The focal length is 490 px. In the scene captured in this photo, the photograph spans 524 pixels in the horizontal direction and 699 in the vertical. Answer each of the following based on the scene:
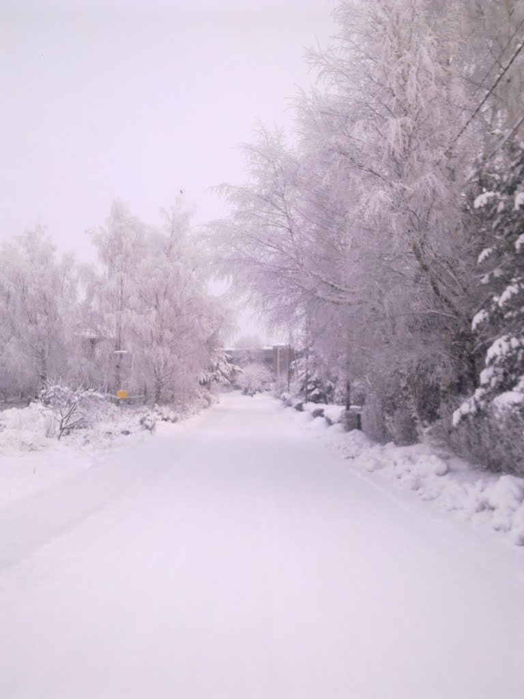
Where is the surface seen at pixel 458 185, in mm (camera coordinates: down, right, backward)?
(-2808, 3356, -8438)

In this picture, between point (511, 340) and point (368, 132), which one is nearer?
point (511, 340)

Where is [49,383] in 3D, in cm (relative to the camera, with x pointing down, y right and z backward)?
(91, -575, -1334)

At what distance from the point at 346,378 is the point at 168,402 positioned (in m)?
12.3

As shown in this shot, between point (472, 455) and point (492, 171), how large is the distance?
4.55 m

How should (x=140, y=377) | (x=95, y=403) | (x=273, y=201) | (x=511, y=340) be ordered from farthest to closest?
(x=140, y=377), (x=95, y=403), (x=273, y=201), (x=511, y=340)

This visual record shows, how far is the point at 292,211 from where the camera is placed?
36.3 feet

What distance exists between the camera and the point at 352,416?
1528 centimetres

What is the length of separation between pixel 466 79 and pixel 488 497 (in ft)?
24.6

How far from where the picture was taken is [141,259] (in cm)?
2431

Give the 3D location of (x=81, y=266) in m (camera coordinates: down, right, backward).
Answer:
(-4.13, -8.99, -24.56)

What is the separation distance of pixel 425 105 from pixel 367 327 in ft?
14.2

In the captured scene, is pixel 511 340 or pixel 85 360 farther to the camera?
pixel 85 360

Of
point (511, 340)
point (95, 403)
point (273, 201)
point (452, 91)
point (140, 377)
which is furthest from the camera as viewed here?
point (140, 377)

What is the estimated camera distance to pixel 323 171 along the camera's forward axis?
9.53 metres

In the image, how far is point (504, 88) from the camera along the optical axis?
29.2 ft

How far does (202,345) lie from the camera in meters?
25.1

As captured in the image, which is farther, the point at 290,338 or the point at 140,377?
the point at 140,377

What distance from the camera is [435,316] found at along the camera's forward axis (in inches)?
371

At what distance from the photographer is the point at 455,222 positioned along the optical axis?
824 cm

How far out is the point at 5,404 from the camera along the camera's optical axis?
2414 centimetres

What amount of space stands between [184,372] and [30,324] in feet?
26.6

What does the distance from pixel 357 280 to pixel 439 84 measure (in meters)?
3.75
